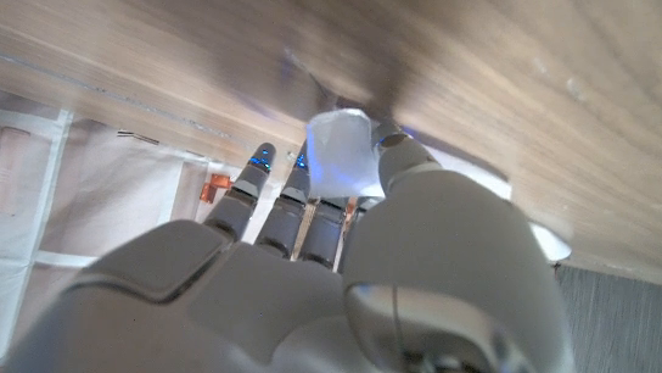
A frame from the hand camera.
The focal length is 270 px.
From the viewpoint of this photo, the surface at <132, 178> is 0.48 meters away.
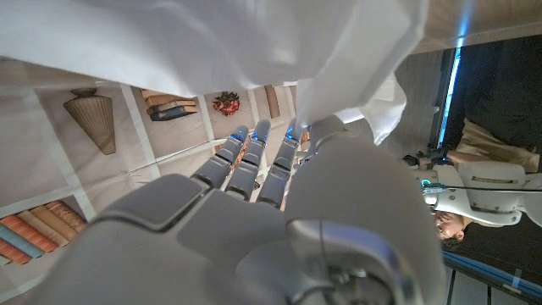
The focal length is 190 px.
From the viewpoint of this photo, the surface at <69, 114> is 0.39 meters away.
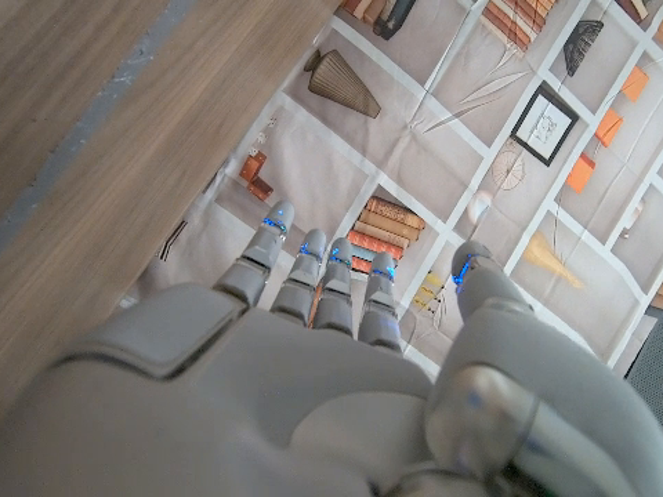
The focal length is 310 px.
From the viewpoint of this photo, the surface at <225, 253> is 0.49 meters away.
